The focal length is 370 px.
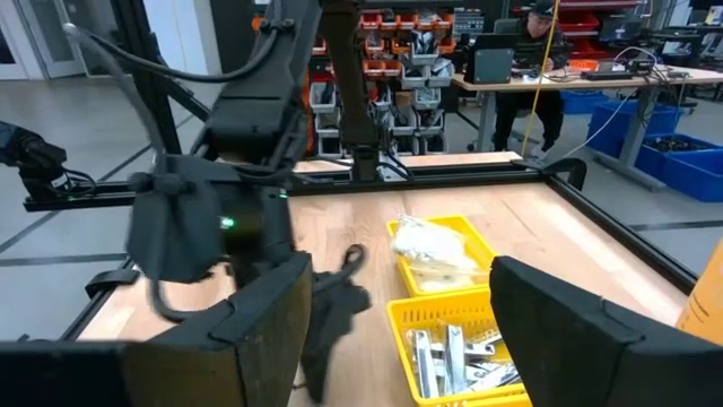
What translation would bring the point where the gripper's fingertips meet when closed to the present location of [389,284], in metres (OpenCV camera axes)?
(0.024, 0.084, 0.368)

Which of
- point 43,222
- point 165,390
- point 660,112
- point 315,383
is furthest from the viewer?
point 660,112

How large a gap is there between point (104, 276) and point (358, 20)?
486mm

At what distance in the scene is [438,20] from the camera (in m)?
2.055

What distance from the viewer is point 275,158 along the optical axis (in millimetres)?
265

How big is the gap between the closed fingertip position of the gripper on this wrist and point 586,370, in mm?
54

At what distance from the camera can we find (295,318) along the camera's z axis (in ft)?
0.281

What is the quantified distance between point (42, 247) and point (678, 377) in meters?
2.817

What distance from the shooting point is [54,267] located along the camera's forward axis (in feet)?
6.368

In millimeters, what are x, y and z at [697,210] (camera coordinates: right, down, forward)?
(2095, 30, 2263)

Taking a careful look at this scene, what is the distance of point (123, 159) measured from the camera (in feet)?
9.644

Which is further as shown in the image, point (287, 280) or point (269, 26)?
point (269, 26)

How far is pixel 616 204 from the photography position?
2.369m

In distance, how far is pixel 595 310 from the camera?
0.226ft

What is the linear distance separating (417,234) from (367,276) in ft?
0.317

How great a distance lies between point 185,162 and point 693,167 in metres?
3.146

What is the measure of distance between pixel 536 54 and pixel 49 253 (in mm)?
3120

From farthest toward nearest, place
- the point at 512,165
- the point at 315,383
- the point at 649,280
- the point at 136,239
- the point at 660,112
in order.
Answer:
the point at 660,112
the point at 512,165
the point at 649,280
the point at 315,383
the point at 136,239

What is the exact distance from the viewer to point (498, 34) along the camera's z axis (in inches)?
81.52

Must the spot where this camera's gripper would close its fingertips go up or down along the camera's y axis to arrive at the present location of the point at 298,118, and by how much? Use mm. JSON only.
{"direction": "up", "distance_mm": 88}

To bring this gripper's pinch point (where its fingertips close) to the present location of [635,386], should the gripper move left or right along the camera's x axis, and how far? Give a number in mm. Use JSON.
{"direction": "right", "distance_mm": 31}

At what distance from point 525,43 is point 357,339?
7.843ft

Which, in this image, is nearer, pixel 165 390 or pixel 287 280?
pixel 165 390

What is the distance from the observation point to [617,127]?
287.0cm

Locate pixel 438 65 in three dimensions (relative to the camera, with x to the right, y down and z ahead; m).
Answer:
(0.448, -0.832, 2.151)

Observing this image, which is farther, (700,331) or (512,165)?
(512,165)

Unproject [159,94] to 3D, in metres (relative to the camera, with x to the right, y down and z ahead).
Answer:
(-0.342, -0.188, 0.610)
